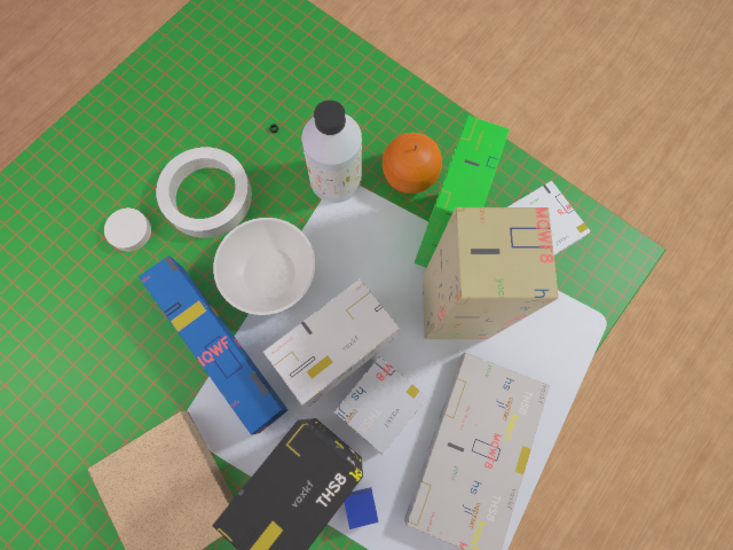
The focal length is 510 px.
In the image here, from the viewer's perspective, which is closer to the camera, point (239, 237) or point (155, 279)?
point (155, 279)

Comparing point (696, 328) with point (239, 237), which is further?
point (696, 328)

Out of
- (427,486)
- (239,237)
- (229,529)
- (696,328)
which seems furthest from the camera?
(696,328)

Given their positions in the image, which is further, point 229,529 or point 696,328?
point 696,328

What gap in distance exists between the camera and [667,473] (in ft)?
4.720

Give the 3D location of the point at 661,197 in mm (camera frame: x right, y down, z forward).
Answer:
(951, -249, 1659)

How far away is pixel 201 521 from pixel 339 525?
136 mm

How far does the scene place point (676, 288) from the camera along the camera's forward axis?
1580mm

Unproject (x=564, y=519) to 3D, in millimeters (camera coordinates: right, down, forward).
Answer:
(539, 667, 1403)

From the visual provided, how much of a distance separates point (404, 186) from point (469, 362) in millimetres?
206

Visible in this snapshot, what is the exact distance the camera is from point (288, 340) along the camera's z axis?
0.489 m

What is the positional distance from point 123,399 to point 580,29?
6.279 ft

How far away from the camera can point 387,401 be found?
514 mm

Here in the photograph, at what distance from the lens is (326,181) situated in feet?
1.833

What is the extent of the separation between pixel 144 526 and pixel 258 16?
0.617m

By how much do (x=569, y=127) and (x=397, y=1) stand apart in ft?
2.482

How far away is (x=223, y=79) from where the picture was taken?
656 mm

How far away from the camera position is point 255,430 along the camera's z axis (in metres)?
0.500

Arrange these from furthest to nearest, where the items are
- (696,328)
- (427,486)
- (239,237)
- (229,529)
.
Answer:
(696,328)
(239,237)
(427,486)
(229,529)

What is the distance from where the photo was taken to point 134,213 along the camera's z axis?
0.592 metres

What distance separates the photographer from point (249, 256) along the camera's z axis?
0.589 metres

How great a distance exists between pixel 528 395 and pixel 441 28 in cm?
162.6

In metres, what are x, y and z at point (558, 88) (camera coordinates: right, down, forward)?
(0.656, -0.636, 1.758)
